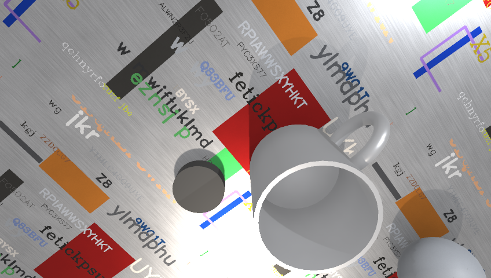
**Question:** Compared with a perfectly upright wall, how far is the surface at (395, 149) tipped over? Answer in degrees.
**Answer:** approximately 90°

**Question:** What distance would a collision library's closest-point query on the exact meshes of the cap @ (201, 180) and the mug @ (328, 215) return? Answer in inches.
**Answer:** approximately 1 inch

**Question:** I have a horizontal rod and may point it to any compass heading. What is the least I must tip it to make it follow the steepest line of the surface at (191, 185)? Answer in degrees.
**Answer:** approximately 0°

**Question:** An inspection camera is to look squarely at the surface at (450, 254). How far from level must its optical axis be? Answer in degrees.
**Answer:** approximately 16°

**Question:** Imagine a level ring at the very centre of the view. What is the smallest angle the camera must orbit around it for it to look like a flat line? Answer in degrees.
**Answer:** approximately 72°

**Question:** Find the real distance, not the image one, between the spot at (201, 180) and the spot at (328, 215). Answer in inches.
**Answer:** approximately 4 inches

